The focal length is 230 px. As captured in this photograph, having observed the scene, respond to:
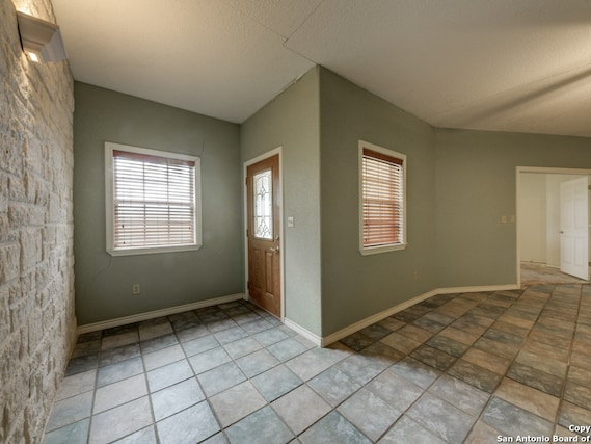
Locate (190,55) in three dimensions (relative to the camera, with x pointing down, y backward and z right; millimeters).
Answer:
(-1536, -2190, -960)

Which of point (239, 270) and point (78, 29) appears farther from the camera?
point (239, 270)

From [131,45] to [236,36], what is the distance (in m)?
0.94

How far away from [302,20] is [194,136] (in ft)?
7.07

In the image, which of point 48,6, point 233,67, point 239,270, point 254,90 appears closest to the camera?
point 48,6

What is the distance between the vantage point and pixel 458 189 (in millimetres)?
3729

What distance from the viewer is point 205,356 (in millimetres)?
2176

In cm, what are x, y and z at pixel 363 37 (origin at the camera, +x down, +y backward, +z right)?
(-153, -191, 57)

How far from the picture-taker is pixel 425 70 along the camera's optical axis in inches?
90.5

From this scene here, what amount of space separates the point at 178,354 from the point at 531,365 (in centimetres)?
310

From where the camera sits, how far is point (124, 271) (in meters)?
2.85

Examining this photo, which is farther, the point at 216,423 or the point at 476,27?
the point at 476,27

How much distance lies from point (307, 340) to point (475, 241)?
131 inches

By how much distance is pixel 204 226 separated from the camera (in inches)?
134

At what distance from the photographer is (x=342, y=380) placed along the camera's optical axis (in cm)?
179

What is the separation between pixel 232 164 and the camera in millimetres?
3602

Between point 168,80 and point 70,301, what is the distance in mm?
2429

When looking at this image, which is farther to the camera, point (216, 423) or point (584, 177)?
point (584, 177)

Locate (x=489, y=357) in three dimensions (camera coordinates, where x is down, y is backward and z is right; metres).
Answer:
(1.21, -2.01, 1.75)

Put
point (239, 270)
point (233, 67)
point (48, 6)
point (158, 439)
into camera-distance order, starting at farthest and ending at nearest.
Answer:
1. point (239, 270)
2. point (233, 67)
3. point (48, 6)
4. point (158, 439)

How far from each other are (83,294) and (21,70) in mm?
2304

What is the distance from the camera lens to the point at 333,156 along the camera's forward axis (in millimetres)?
2359

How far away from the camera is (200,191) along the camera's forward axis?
3357 mm
